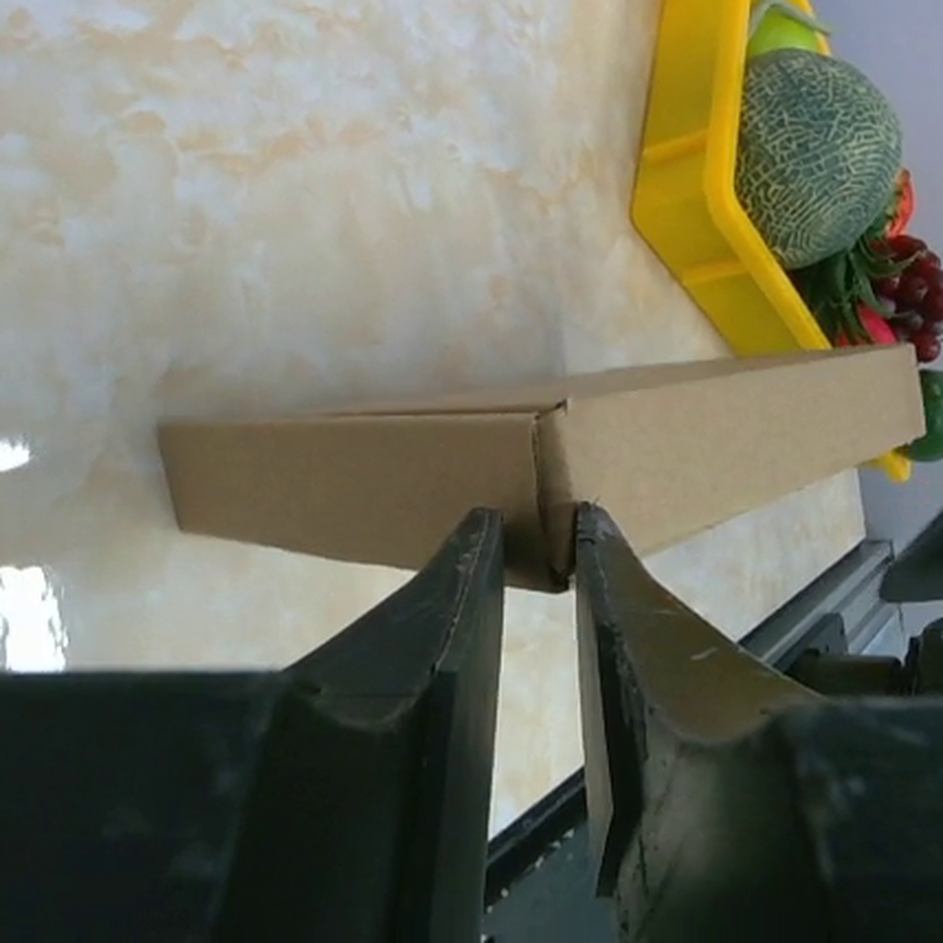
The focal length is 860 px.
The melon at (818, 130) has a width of 91 millimeters.
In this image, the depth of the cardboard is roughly 173 millimeters.
